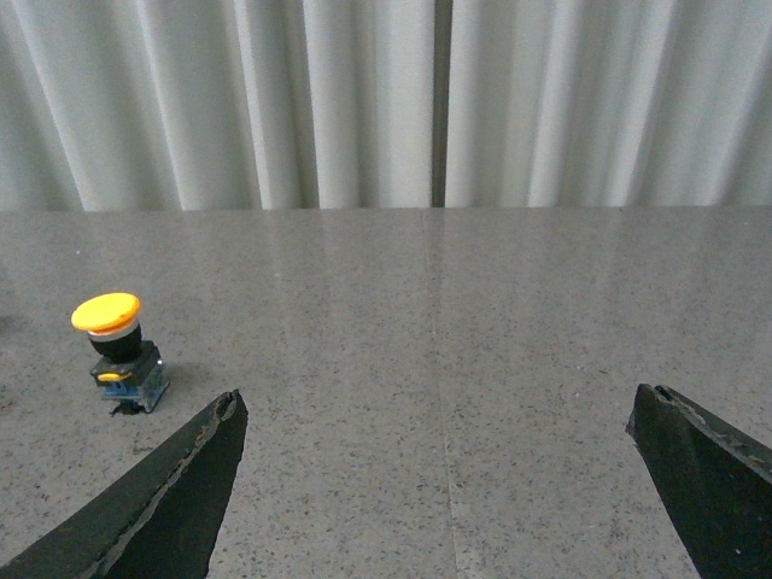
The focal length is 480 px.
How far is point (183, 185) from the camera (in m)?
0.668
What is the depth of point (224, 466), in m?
0.089
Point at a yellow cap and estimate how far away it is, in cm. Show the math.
Pixel: (109, 313)
Endpoints: (74, 313), (136, 313)
Apparent span = 136 − 74 = 62 px
Real span ≈ 3.8 cm
Depth = focal length × real span / apparent span = 480 × 3.8 / 62 = 29.4 cm
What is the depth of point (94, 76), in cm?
61.4
